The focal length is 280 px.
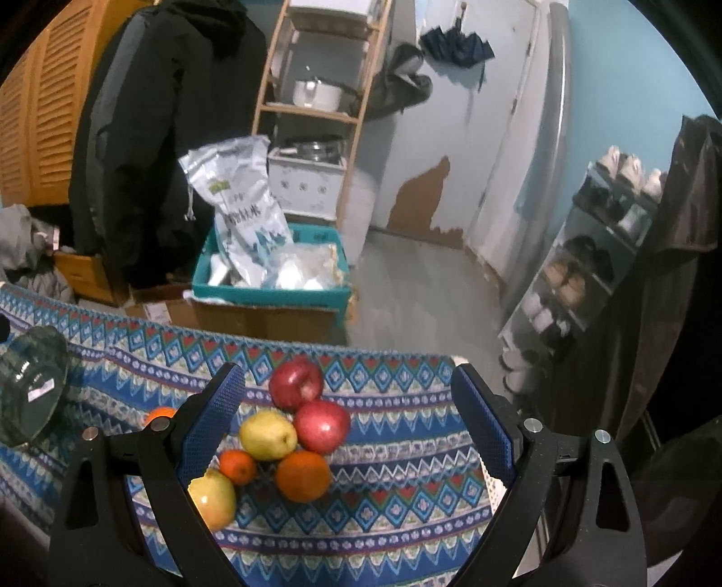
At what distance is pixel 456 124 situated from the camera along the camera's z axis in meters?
1.32

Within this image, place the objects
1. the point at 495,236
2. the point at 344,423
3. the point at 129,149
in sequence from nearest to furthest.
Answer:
the point at 344,423 < the point at 129,149 < the point at 495,236

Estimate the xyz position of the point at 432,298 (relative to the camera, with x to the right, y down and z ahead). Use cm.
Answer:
(40.0, 3.2, 130.0)

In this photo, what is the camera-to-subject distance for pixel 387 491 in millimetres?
287

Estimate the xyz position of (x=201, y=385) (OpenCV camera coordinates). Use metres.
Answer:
(-0.212, 0.134, 0.342)

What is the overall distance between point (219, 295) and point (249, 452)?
361mm

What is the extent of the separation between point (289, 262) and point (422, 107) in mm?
1280

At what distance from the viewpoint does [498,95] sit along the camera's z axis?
1183mm

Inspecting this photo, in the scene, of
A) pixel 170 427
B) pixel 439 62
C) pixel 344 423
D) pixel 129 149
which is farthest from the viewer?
pixel 439 62

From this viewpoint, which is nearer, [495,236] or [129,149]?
[129,149]

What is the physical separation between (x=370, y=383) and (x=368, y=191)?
0.89 meters

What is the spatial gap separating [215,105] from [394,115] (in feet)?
2.20

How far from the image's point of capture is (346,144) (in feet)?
2.70

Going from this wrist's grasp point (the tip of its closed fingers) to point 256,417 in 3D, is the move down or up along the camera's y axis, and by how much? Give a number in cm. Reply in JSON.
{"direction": "down", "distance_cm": 10.4}

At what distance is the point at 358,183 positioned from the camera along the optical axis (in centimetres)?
107.3

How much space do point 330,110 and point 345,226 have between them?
1.868ft

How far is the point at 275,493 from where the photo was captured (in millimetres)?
262

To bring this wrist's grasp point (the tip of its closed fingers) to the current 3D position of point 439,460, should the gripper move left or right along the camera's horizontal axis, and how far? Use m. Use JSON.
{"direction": "right", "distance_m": 0.122}

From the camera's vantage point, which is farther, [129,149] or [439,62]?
[439,62]

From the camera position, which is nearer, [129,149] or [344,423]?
[344,423]

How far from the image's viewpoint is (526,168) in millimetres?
1281

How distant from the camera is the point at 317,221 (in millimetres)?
808

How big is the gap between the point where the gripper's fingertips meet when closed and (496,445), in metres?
0.08

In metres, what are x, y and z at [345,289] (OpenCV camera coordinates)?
(-0.007, -0.005, 0.598)

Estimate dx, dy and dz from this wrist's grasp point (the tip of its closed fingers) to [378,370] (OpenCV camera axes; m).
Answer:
(0.044, 0.084, 0.287)

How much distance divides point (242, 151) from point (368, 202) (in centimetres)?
67.2

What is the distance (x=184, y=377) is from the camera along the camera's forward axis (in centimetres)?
34.1
